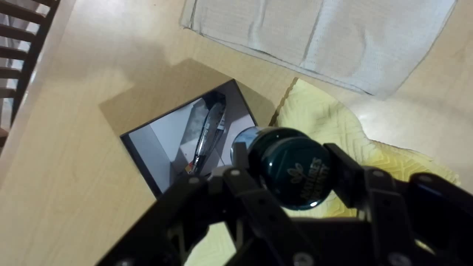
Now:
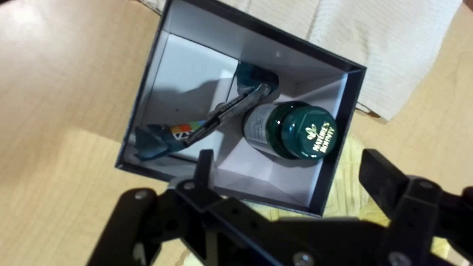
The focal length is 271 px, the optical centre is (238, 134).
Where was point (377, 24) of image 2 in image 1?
[375, 18]
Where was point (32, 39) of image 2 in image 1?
[132, 60]
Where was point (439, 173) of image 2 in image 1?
[441, 140]
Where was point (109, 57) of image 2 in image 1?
[174, 67]
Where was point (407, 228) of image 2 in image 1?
on the gripper
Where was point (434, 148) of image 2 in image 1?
[435, 119]
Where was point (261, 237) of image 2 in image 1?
on the gripper
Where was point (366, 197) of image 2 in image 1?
[361, 158]
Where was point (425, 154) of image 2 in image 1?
[425, 124]
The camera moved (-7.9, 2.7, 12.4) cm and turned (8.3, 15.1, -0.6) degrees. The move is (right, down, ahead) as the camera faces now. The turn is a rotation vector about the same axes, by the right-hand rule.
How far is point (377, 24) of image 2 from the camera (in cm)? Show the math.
Same point in image 1: (375, 18)
Lens distortion: small
Corrected for the turn = (375, 18) rotated by (-8.3, -15.1, 0.6) degrees = (291, 71)
Disparity in x = 291 - 377 = -86 px
Pixels from centre = 291 - 238 = 53 px
Depth = (focal length × move right - pixels from centre × move ahead) / disparity = (271 × (-7.9) - 53 × 12.4) / (-86) = (-2140.9 - 657.2) / (-86) = -2798.1 / (-86) = 32.5 cm
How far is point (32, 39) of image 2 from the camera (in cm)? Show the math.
Same point in image 1: (132, 60)
Lens distortion: small
Corrected for the turn = (132, 60) rotated by (-8.3, -15.1, 0.6) degrees = (44, 91)
Disparity in y = 91 - 39 = 52 px
Pixels from centre = 91 - 134 = -43 px
Depth = (focal length × move down - pixels from centre × move ahead) / disparity = (271 × 2.7 - (-43) × 12.4) / 52 = (731.7 - (-533.2)) / 52 = 1264.9 / 52 = 24.3 cm
